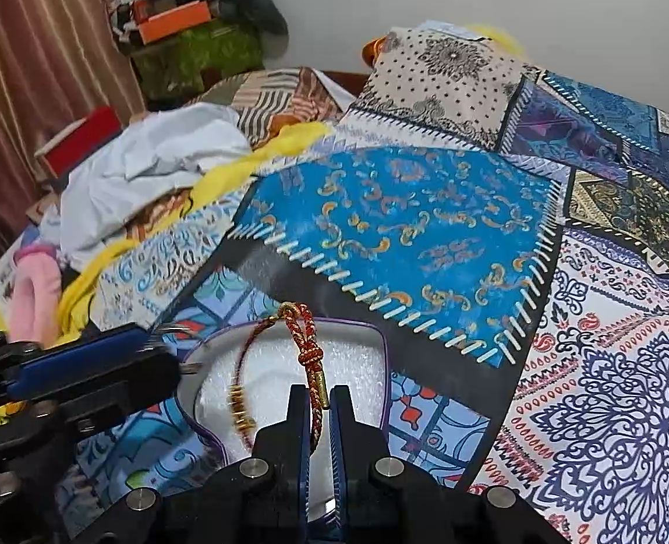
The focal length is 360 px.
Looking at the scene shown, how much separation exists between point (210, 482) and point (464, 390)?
14.4 centimetres

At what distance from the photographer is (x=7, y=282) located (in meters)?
0.561

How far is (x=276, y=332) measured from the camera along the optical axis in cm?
17.7

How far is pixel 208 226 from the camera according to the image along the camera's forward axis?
0.270 metres

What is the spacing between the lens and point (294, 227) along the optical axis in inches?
9.38

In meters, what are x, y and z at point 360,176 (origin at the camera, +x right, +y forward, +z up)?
(0.021, 0.271, 0.073)

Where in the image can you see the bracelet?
[303, 346]

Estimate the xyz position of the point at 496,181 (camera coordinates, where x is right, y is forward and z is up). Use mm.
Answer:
(153, 309, 88)

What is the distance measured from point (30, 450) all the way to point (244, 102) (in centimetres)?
99.5

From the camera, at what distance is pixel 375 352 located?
0.158 m

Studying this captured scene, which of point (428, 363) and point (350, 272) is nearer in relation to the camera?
point (428, 363)

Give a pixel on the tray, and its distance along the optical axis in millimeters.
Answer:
(370, 342), 162 millimeters

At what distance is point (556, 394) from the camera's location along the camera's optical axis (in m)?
0.156

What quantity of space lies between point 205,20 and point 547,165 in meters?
1.358

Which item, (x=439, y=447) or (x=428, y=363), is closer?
(x=439, y=447)

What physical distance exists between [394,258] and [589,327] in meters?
0.138

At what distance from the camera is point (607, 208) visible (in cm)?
28.6

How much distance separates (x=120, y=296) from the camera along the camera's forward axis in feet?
0.917

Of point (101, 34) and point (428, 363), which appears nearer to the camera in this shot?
point (428, 363)
